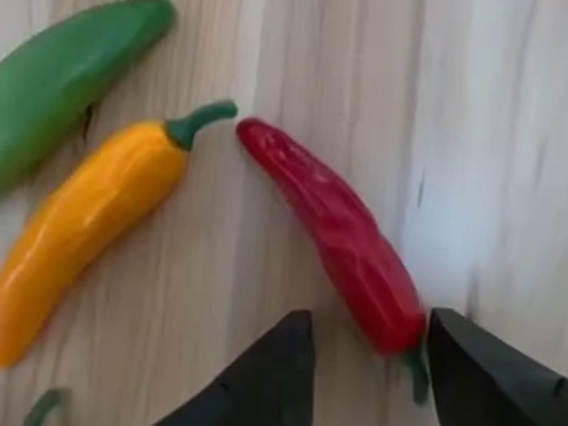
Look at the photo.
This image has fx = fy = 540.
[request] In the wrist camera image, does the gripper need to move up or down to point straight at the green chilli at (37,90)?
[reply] up
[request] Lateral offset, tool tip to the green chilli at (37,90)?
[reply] left by 0.063 metres
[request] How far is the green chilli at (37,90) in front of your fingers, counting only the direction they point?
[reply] 0.008 metres
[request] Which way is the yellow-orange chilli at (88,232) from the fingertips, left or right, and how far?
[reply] left by 0.053 metres
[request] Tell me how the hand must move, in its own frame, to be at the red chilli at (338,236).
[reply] left by 0.007 metres, then up by 0.021 metres, then forward by 0.001 metres
